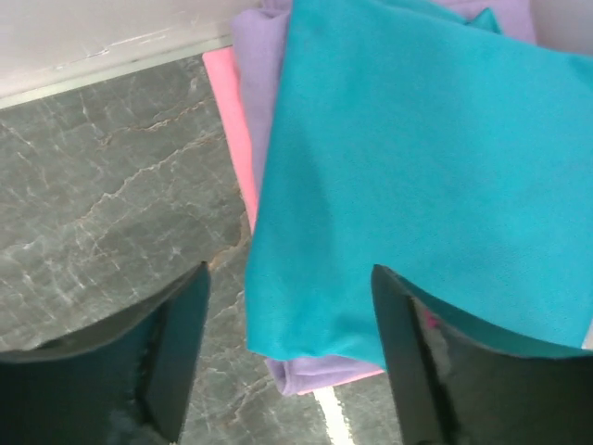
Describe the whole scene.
A stack of fabric lies on a dark grey surface with pale veins, with a teal piece on top and lavender and pink layers showing beneath it. A pale wall or border runs along the upper left. Two dark gripper fingers reach in from the bottom of the view.
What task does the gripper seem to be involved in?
It seems to be handling or stacking folded pieces of cloth.
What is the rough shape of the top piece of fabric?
It is roughly rectangular, with soft, slightly uneven edges.
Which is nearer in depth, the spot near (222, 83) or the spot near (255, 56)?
the spot near (255, 56)
